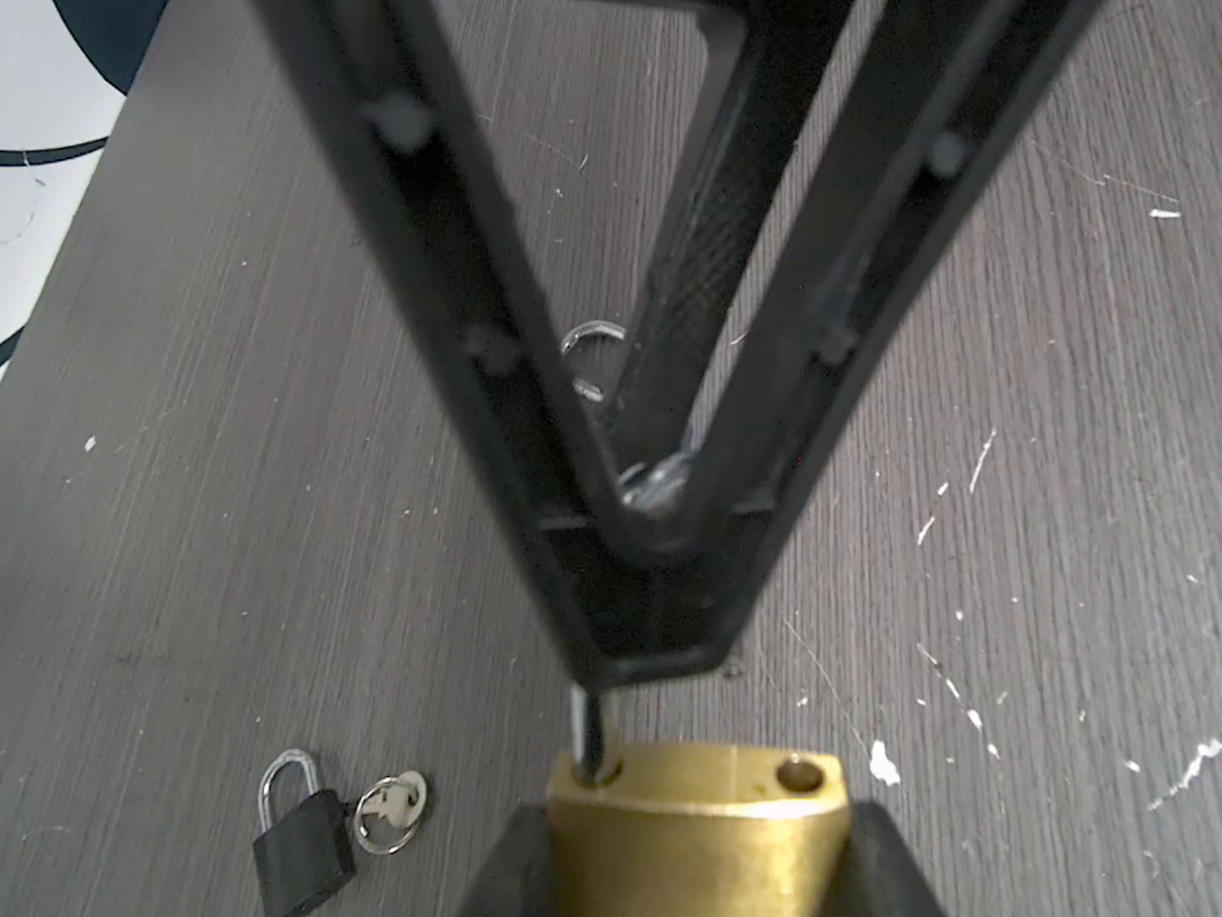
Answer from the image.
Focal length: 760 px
If a cord tied at the lens exactly reached the black padlock at (300, 849), would it be too short for the brass padlock at (699, 844)?
A. no
B. yes
-> A
If this image were shown on a transparent display and viewed from its back, is the brass padlock at (699, 844) to the right or left of the black padlock at (300, 849)?
A. left
B. right
-> A
Want the black padlock at (300, 849) farther from the image centre? Push it from which side, right or left?
A. right
B. left
-> A
